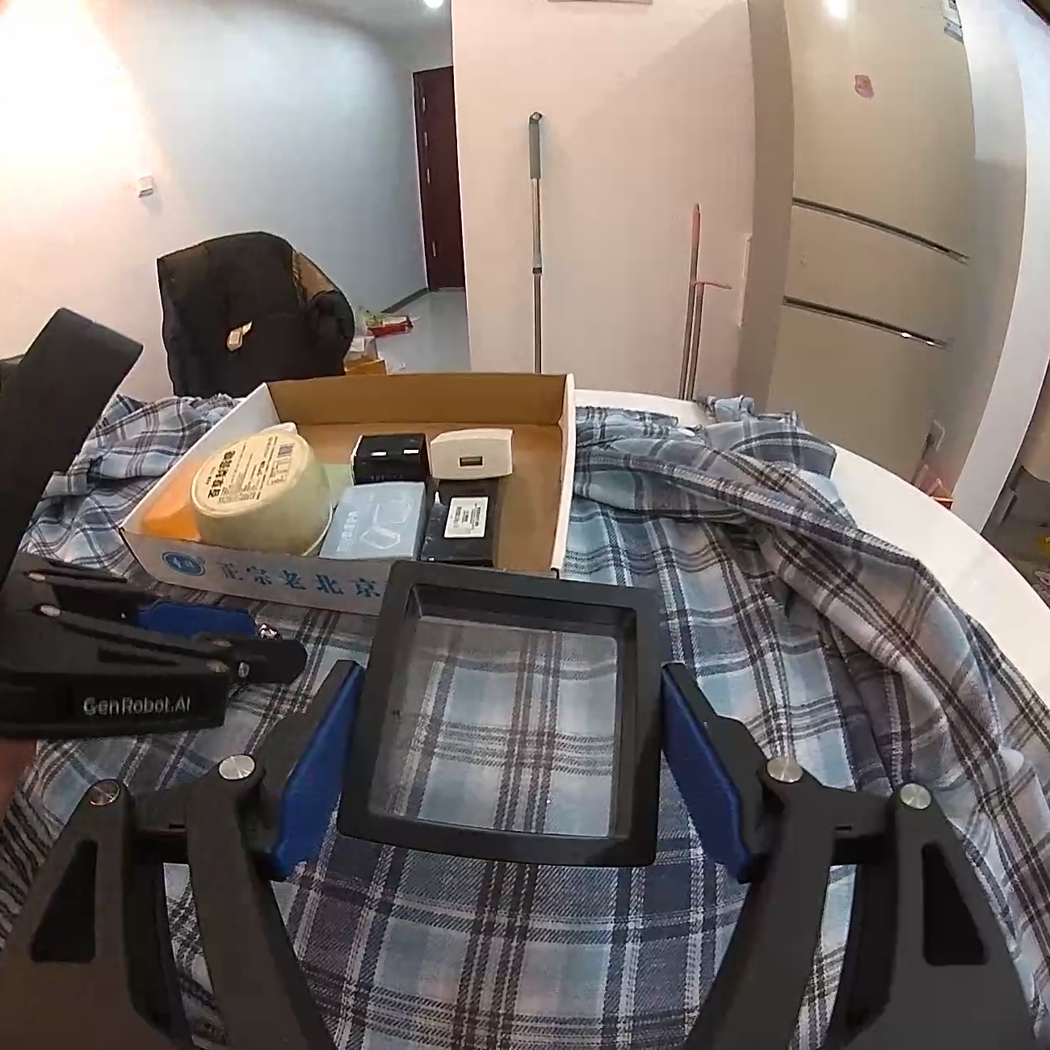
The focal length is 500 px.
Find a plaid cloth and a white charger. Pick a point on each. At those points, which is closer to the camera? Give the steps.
Plaid cloth: at (819, 636), depth ≈ 19.5 cm
White charger: at (459, 453), depth ≈ 26.5 cm
Compare the depths: 19.5 < 26.5
Answer: plaid cloth
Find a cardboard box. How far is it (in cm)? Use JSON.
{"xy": [334, 409], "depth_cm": 35.4}
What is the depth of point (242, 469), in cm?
21.6
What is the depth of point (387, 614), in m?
0.12
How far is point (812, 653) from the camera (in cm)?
19.0
